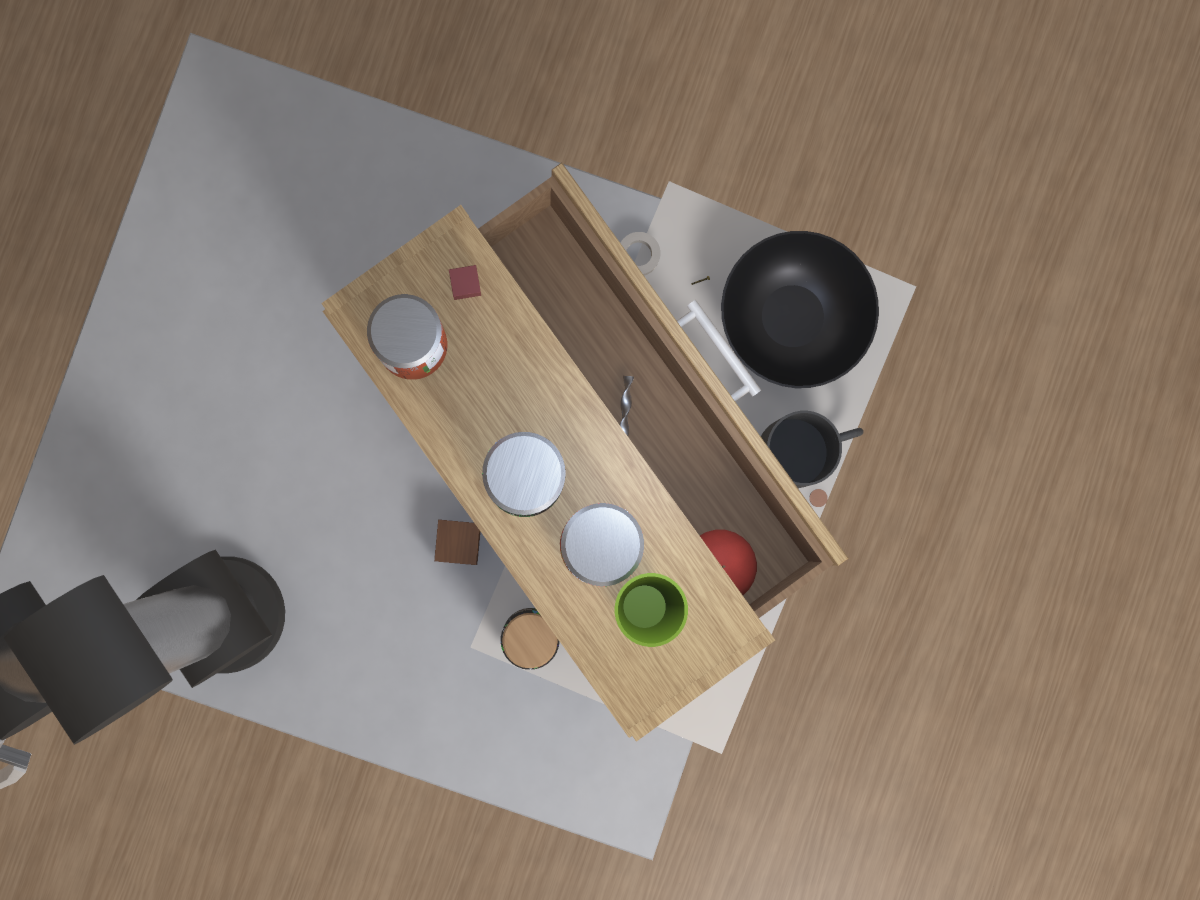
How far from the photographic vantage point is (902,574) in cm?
336.1

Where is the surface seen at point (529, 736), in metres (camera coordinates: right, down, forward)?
(-0.087, 0.352, 2.423)

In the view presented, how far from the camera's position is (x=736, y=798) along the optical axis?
333.2 centimetres

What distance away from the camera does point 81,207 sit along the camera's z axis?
131.90 inches

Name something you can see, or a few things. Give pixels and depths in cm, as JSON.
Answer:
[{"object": "bowl", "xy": [800, 309], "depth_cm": 245.7}, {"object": "coin", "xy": [818, 498], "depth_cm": 244.7}]

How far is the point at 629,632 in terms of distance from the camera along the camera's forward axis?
176.2 cm

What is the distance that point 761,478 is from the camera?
6.259 feet

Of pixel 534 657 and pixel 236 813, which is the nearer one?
pixel 534 657

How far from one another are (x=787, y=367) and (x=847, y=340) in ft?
0.266

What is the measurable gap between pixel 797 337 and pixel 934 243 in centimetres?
101.7

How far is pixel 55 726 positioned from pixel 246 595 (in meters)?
1.113

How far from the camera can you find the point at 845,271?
2.431 metres

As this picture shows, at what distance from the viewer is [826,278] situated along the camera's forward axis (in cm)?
245.0

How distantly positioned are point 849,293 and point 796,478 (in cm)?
23.8

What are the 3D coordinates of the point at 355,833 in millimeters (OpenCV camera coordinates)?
(-410, 643, 3309)

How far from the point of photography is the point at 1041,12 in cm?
342.0

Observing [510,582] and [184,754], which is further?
[184,754]

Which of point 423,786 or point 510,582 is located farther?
point 423,786
